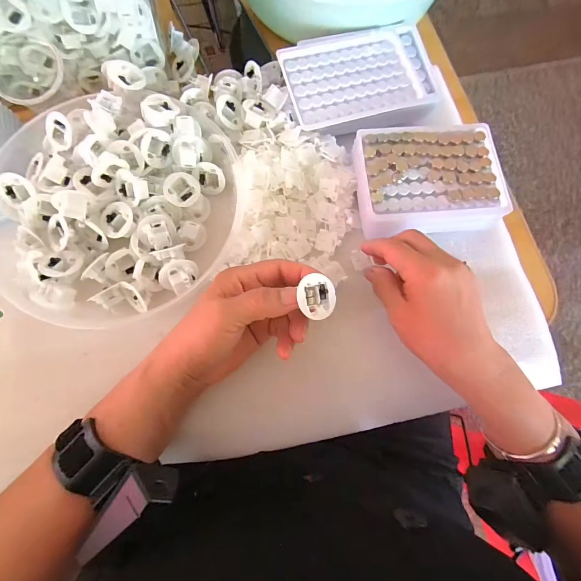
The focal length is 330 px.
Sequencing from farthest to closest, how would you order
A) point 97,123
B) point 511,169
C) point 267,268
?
point 511,169
point 97,123
point 267,268

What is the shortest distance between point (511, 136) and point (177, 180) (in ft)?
4.674

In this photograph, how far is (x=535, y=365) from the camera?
0.304 metres

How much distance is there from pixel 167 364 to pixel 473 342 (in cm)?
21.8

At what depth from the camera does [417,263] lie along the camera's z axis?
246mm

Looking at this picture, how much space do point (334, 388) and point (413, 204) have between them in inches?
7.27

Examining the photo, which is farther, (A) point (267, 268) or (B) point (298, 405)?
(B) point (298, 405)

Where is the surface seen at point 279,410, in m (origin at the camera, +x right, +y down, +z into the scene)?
(-0.010, 0.110, 0.301)

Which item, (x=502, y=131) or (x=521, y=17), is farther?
(x=521, y=17)

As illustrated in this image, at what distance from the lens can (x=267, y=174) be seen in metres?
0.311

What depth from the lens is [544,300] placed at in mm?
329

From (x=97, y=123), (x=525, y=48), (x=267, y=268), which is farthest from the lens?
(x=525, y=48)

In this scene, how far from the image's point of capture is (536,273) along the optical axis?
13.40 inches

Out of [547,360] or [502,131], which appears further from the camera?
[502,131]

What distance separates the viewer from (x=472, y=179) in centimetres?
30.3

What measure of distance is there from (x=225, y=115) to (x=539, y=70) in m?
1.611

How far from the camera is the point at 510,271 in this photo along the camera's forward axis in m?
0.318

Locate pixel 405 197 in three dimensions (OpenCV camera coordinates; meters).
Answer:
(0.105, -0.085, 0.301)

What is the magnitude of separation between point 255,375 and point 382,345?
0.121m

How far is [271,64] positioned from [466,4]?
1.685 m

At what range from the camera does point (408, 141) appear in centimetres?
31.3

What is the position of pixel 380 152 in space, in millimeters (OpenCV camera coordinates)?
(84, -130, 309)

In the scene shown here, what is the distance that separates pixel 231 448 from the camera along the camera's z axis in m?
0.288
